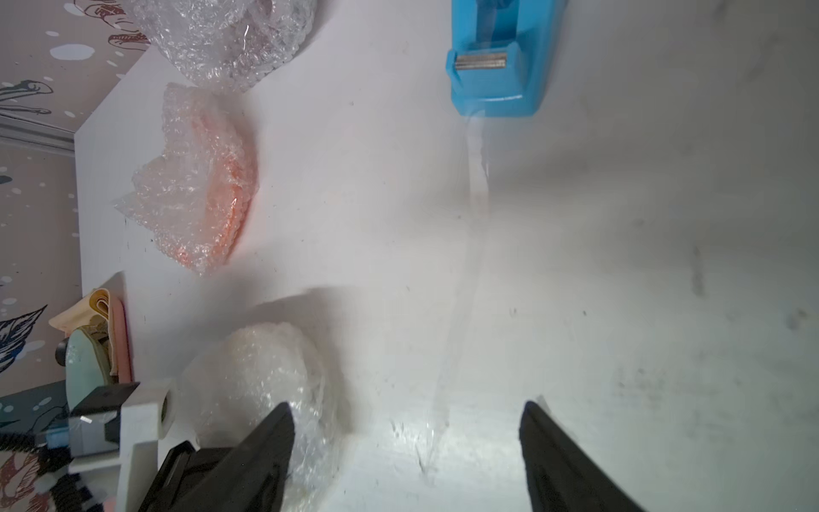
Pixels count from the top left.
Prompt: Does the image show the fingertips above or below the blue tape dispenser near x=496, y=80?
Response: In the image, the fingertips are below the blue tape dispenser near x=496, y=80.

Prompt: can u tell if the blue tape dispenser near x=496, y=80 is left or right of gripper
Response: That's right.

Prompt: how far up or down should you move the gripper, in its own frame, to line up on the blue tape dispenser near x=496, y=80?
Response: You'd move 9.6 centimetres up.

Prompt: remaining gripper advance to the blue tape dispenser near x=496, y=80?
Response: That'd be 10.1 centimetres.

